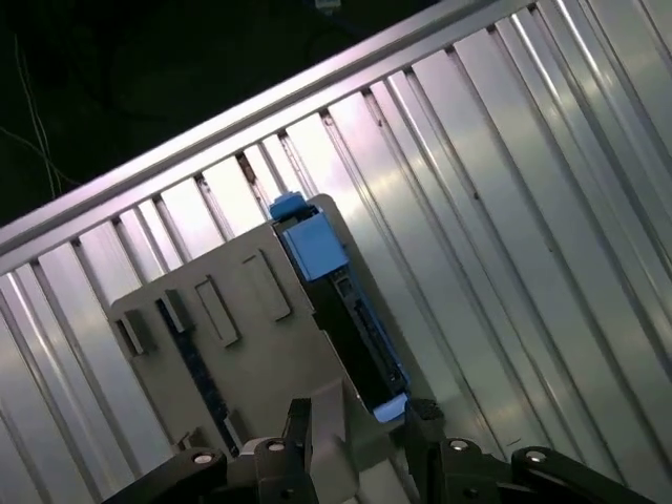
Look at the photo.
Q: I need to know if pixel (391, 63) is closer than 9 inches to the camera. (Y/N)
A: N
Q: Say the depth of pixel (25, 435). I need it in inches. Use a full sentence.
A: The distance from the camera to pixel (25, 435) is 13.8 inches.
Q: Give me the depth of pixel (335, 398). I need it in inches. Use a full sentence.
A: The scene depth at pixel (335, 398) is 11.9 inches.
Q: Roughly how far is pixel (290, 452) from pixel (335, 398) in the actual scene? I need it in inches. Use a full sentence.
A: The distance of pixel (290, 452) from pixel (335, 398) is about 7.9 inches.
